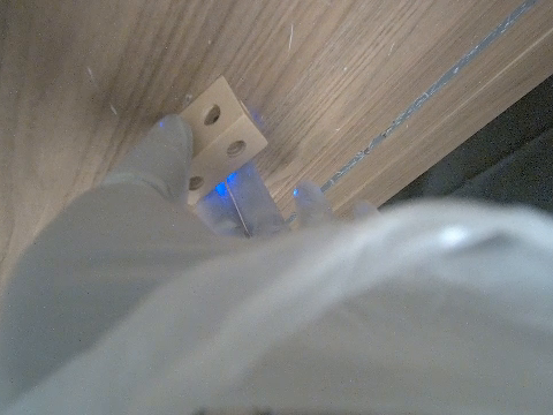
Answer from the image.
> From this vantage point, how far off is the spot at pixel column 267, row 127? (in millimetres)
It's 183 millimetres away.
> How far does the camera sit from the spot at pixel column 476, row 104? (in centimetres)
Depth: 35 centimetres.
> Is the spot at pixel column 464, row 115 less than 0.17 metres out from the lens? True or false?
false
